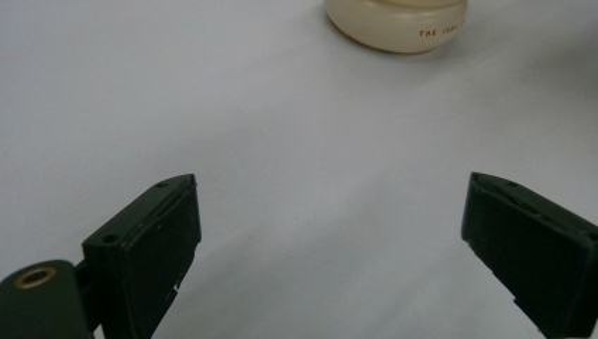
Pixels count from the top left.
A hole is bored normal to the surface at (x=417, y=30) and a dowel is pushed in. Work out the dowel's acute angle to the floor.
8°
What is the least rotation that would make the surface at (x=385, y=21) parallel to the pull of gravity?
10°
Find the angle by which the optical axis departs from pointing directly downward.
35°
